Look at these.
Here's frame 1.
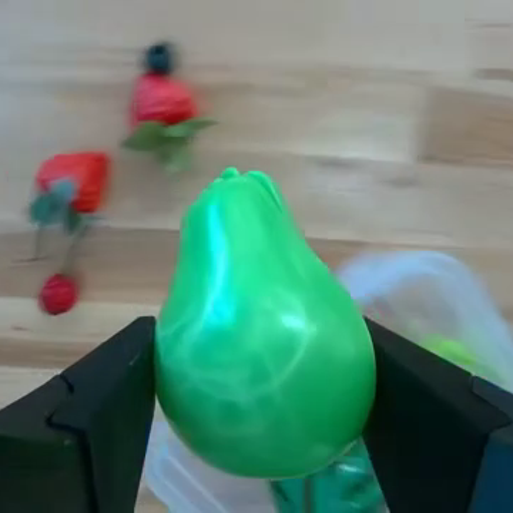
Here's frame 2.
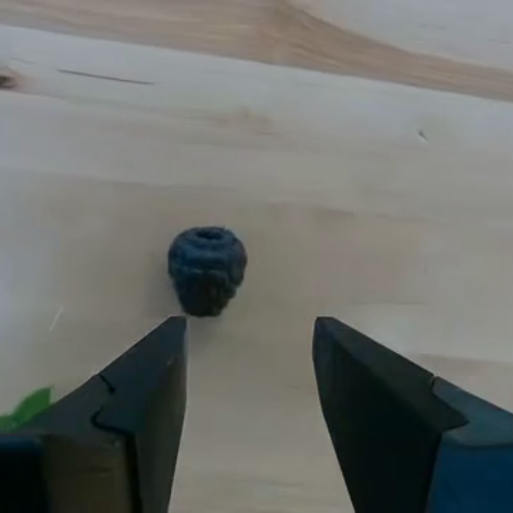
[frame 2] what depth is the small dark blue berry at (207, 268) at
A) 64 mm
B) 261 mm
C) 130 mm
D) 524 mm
C
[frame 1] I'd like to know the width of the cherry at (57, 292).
20 mm.
